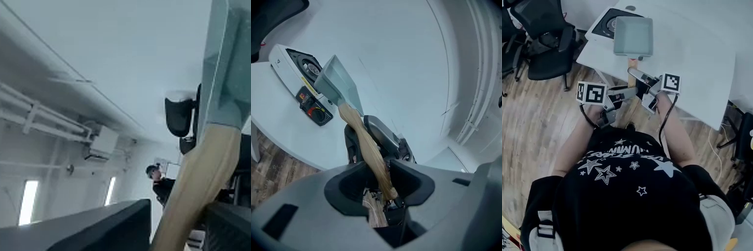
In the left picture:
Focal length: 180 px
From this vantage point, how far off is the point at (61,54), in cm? 150.2
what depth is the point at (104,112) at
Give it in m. 3.272
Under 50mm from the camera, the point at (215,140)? No
